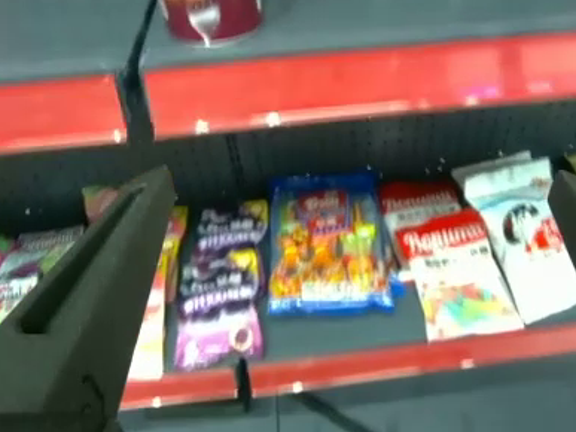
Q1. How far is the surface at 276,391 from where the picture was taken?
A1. Roughly 0.599m.

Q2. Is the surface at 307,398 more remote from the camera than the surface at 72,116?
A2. yes

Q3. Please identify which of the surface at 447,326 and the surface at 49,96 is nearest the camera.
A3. Going with the surface at 49,96.

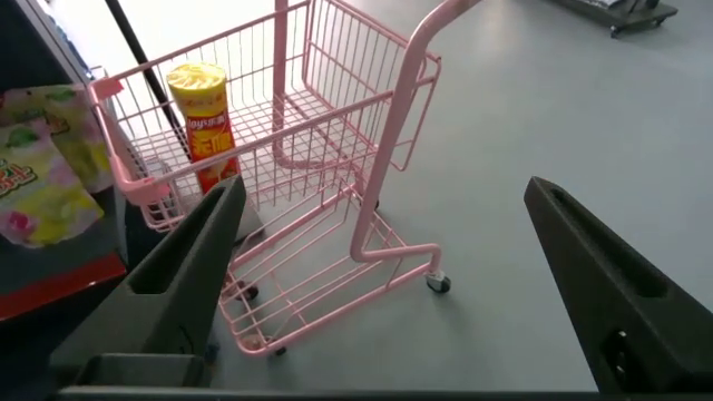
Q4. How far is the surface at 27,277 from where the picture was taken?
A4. Roughly 0.601m.

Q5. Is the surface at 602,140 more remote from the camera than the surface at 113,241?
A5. yes

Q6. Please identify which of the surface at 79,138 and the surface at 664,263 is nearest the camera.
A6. Going with the surface at 79,138.

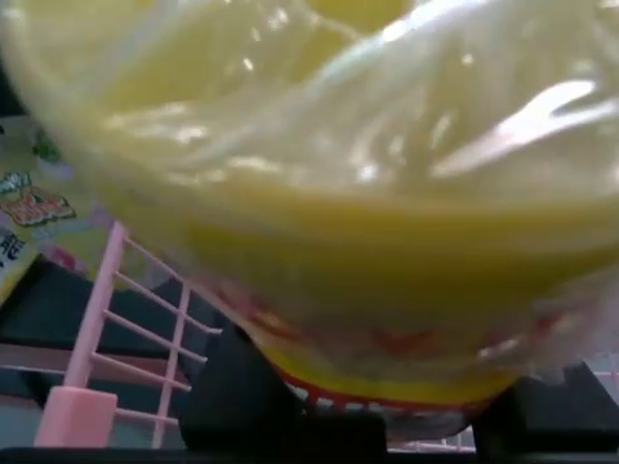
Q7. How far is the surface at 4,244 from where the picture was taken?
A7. Roughly 0.525m.

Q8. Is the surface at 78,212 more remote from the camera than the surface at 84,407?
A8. yes

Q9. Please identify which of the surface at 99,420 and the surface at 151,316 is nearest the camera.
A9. Going with the surface at 99,420.

